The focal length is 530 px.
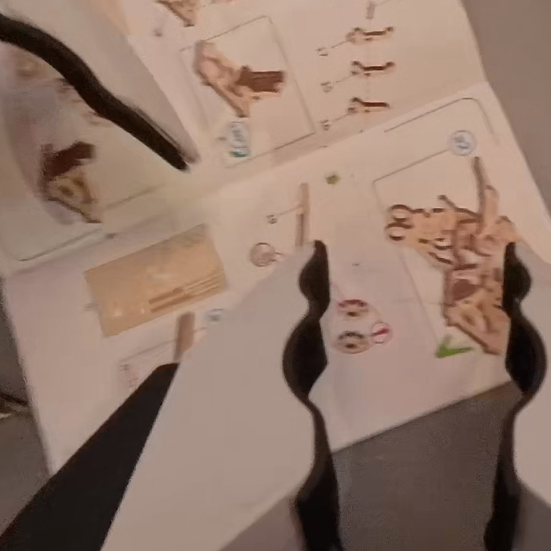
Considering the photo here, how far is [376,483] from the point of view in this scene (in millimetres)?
152

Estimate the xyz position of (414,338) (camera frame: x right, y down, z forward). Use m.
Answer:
(0.043, 0.019, 0.155)

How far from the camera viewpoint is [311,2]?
18.0cm

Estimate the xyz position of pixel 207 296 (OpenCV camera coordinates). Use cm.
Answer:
(-1.8, 0.7, 17.8)

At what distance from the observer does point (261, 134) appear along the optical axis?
0.591ft

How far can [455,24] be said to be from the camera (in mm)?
160

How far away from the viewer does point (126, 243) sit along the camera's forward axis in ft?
0.62

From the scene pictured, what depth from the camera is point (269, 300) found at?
11.1 centimetres

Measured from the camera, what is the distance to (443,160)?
6.20 inches

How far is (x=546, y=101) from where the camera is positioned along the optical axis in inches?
5.88

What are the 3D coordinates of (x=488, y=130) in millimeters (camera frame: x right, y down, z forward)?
(65, -44, 154)

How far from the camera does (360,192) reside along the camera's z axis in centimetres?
16.6
